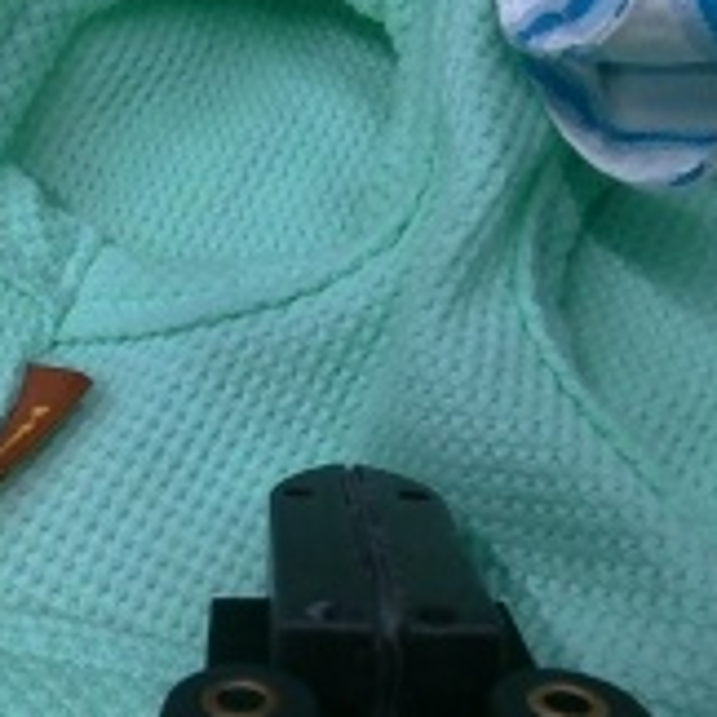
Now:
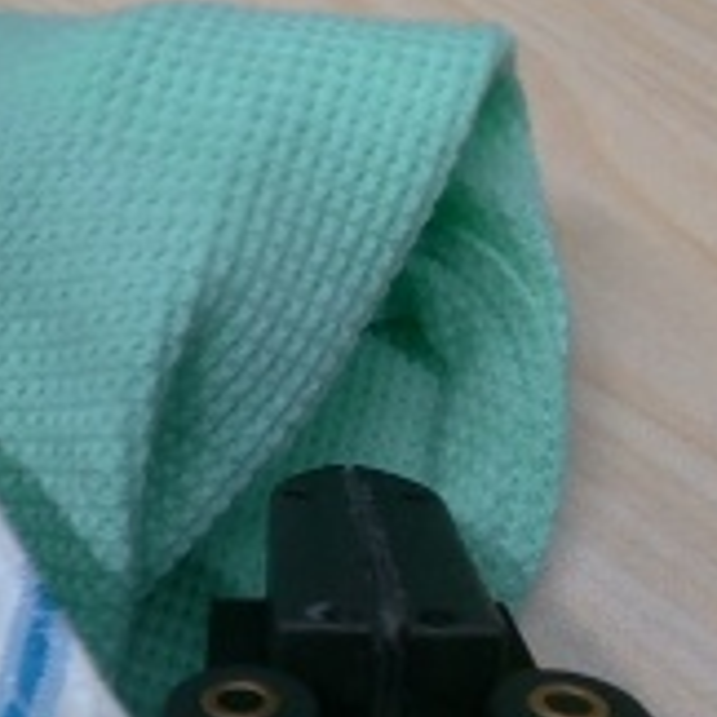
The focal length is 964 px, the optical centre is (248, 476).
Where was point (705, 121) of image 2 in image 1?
out of view
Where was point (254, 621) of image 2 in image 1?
on the gripper
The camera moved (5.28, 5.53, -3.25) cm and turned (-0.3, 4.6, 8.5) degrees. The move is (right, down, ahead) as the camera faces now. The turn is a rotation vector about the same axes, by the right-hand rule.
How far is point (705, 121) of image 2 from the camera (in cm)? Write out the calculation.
Match in image 1: out of view, so can't triangulate
Estimated depth: about 14.1 cm
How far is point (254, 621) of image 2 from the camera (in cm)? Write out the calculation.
Match in image 1: it moves with the camera, so can't triangulate
Estimated depth: about 8.5 cm
